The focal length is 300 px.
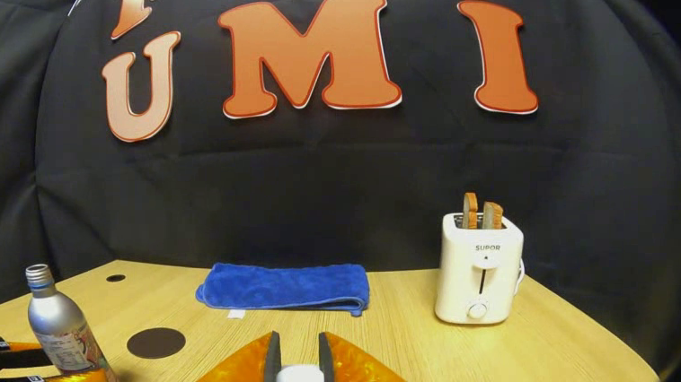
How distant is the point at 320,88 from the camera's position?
492mm

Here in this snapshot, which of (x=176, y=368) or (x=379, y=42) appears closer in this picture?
(x=176, y=368)

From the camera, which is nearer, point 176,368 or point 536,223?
point 176,368

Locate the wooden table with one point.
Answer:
(552,372)

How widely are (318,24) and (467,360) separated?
2.160ft

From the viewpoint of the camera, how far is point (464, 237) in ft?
1.149

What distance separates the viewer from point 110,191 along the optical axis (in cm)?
57.0

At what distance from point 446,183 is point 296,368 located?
1.558ft

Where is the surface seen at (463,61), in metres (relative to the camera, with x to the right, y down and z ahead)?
(0.240, -0.277, 0.449)

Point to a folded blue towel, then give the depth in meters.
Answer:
(284, 288), 0.472 meters

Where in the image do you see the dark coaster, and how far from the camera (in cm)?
[155, 342], 29.1 cm

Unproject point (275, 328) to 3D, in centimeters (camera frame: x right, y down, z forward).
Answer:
(-9.1, 23.3, 36.8)

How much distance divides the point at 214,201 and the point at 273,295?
0.264 metres

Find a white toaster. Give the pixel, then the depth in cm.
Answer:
(479, 267), 32.1 cm

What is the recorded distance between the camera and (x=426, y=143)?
0.497 metres

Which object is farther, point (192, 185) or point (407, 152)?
point (192, 185)

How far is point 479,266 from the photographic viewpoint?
32.1 cm

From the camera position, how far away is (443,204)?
1.705ft

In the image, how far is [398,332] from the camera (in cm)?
35.5

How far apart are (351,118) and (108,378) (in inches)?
21.89

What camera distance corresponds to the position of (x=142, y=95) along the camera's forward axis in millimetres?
525
